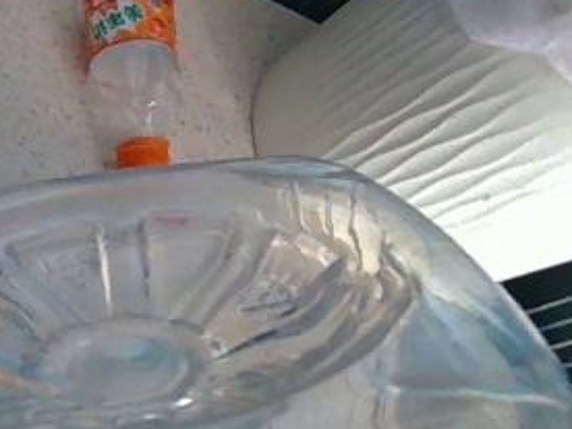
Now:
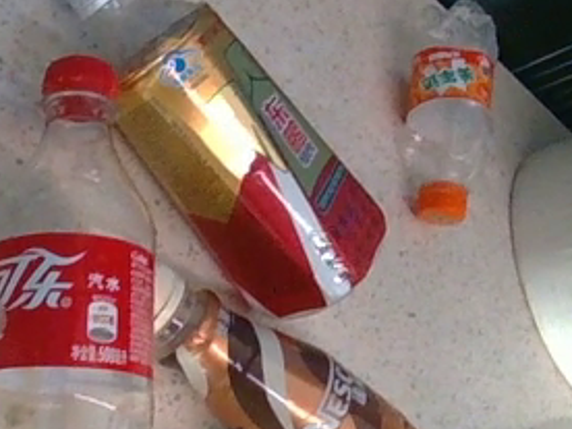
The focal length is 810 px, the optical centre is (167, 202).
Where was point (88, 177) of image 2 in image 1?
out of view
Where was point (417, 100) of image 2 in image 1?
[92, 52]
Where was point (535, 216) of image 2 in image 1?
[276, 135]
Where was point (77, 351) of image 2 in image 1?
out of view
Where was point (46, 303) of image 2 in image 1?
out of view
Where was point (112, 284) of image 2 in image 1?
out of view
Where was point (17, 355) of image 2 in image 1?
out of view
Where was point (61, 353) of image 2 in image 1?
out of view
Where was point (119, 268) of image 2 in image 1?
out of view
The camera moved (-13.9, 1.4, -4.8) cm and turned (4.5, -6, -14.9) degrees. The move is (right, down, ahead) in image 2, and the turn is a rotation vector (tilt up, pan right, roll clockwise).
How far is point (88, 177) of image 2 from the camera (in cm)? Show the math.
Match in image 1: out of view, so can't triangulate
Depth ≈ 29.3 cm
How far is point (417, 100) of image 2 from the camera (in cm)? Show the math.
Match in image 1: (92, 52)
Lens distortion: small
Without the rotation = (92, 52) rotated by (-4.5, 6, 14.9) degrees = (209, 113)
Shift in x = 209 − 417 = -208 px
Pixels from centre = 209 − 167 = 42 px
Depth = (focal length × move right − pixels from centre × move ahead) / shift = (810 × (-13.9) − 42 × (-4.8)) / (-208) = (-11259 − (-201.6)) / (-208) = -11057.4 / (-208) = 53.2 cm
